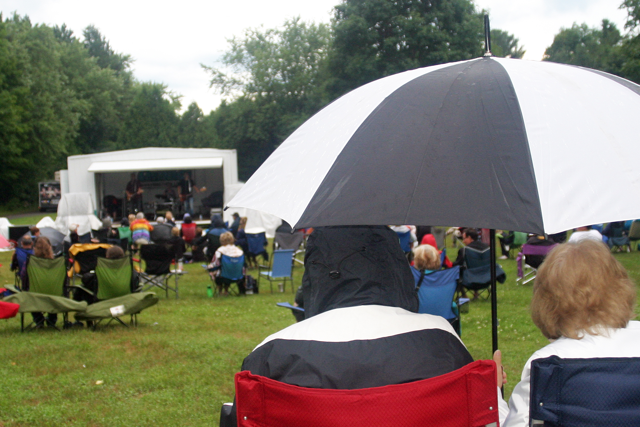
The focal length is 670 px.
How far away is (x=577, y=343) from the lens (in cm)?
180

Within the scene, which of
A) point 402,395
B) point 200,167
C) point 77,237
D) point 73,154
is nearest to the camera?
point 402,395

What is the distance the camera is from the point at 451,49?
28.8 meters

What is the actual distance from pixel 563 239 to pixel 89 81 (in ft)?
146

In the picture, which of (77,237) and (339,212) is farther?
(77,237)

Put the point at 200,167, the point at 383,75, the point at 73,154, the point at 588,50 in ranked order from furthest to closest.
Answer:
the point at 588,50 → the point at 73,154 → the point at 383,75 → the point at 200,167

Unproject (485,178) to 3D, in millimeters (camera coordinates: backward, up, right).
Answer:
(-1778, 90, 432)

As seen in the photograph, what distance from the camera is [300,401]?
5.23 feet

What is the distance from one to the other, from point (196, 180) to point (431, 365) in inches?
1044

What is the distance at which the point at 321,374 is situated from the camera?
1697 mm

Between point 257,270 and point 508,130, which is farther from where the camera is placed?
point 257,270

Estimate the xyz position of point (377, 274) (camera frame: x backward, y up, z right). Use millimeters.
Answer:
(-2110, -194, 179)

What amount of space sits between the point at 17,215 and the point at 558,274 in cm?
3756

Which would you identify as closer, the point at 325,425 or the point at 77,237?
the point at 325,425

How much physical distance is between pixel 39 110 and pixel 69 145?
627 centimetres

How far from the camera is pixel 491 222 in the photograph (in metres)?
1.65

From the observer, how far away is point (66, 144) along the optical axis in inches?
1667

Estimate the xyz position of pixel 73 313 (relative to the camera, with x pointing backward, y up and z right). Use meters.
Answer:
(-7.21, -1.10, -2.70)

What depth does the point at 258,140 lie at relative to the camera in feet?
132

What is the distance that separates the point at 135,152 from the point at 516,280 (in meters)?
15.6

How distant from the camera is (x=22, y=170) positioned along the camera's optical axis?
127ft

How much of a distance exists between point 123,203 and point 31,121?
15637 millimetres

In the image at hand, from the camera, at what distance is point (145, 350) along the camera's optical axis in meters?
6.31
